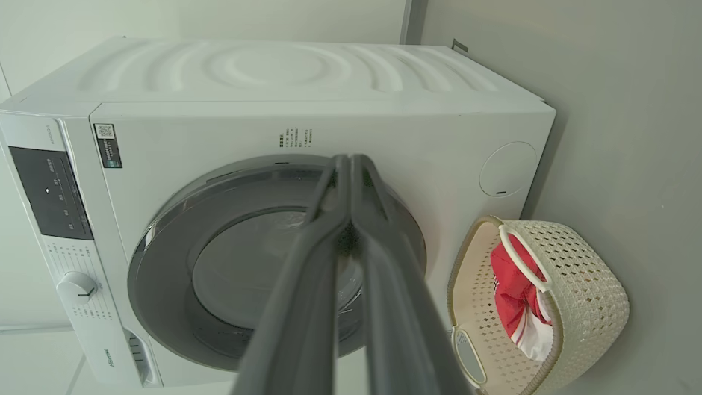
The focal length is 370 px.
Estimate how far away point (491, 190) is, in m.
0.646
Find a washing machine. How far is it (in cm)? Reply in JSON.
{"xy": [169, 141], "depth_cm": 49.4}
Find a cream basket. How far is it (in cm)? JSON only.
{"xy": [588, 302], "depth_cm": 49.5}
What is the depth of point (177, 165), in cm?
51.2
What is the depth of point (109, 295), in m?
0.604
